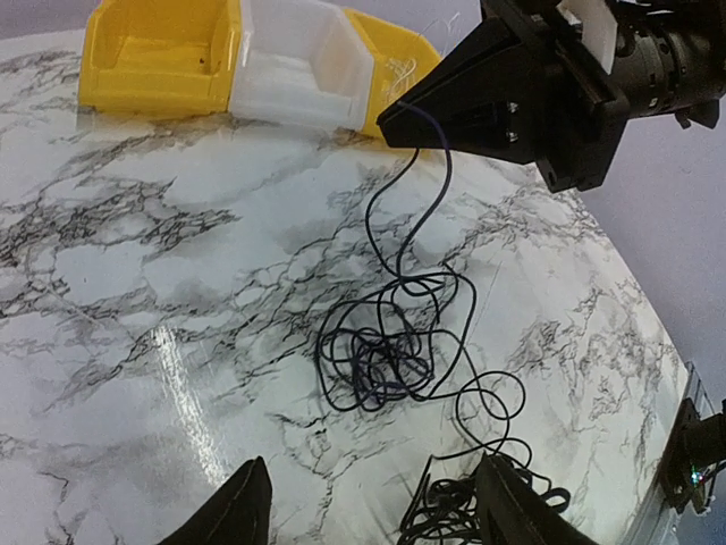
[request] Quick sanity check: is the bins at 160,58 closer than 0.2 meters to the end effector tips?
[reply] No
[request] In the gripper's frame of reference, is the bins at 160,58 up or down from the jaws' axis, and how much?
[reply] Up by 0.163 meters
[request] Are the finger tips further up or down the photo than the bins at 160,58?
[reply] Down
